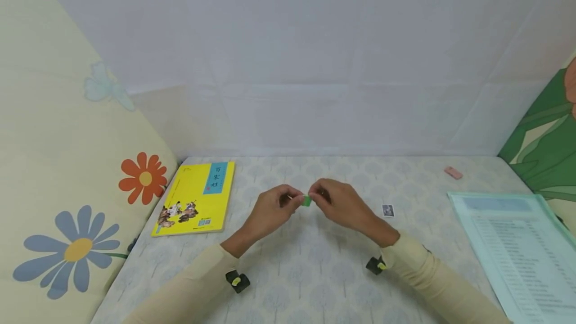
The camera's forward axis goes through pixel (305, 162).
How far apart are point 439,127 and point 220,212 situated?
2.086ft

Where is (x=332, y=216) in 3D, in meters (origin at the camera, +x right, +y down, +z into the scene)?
(0.050, 0.110, 0.405)

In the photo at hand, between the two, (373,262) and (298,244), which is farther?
(298,244)

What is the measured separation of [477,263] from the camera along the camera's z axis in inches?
18.39

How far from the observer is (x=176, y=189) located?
602 millimetres

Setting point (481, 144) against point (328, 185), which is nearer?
point (328, 185)

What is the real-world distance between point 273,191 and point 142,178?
363 mm

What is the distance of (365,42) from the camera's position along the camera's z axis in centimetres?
46.5

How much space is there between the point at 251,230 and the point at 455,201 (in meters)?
0.52

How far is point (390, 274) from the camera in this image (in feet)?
1.51

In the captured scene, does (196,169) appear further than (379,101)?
Yes

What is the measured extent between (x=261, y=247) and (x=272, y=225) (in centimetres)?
13.5

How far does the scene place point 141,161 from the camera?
21.31 inches

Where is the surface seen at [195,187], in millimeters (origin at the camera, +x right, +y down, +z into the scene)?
(-301, 75, 605)

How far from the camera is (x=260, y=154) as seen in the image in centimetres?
69.9

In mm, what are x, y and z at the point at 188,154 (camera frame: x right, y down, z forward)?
(-364, -28, 686)

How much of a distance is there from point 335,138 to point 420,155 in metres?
0.28

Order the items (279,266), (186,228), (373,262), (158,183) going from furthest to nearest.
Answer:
1. (158,183)
2. (186,228)
3. (279,266)
4. (373,262)

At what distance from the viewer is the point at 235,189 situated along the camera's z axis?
61.4cm

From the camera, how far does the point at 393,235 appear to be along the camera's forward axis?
1.245 feet

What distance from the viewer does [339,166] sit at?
67.8 centimetres

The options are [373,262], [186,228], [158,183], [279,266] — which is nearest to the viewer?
[373,262]

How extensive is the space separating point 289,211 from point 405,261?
0.22 meters
